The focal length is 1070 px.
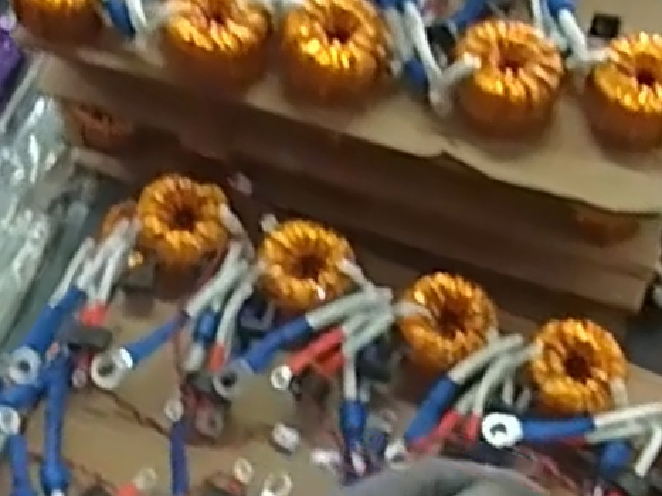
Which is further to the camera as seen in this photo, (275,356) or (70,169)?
(70,169)

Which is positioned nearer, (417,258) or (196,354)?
(196,354)

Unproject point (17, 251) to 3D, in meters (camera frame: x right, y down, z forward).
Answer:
(-0.210, 0.003, 0.744)

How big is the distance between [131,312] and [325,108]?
17.0 centimetres

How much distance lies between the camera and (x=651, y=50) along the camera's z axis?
581 millimetres

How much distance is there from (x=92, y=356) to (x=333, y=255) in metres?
0.148

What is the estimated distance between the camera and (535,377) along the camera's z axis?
1.932 feet

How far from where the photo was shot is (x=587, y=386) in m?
0.588

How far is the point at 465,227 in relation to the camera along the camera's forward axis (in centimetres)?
65.6

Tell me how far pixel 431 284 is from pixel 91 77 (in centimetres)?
24.3

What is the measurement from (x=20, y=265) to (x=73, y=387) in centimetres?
15.5

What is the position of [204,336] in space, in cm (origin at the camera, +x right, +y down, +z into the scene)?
(-7.2, 5.1, 62.1)

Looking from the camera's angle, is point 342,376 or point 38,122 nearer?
point 342,376

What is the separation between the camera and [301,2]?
594 millimetres

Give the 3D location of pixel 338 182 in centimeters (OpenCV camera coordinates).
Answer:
(0.5, -4.1, 66.9)

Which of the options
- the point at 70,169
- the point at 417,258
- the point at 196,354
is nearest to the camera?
the point at 196,354

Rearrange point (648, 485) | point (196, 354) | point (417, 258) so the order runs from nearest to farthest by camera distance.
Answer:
point (648, 485)
point (196, 354)
point (417, 258)

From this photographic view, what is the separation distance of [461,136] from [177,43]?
0.541 ft

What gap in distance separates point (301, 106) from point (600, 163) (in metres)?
0.173

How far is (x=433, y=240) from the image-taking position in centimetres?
67.6

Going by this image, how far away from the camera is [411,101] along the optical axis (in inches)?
24.07

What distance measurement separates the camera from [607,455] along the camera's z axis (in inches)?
22.38

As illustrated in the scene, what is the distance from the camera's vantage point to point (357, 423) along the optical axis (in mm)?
599
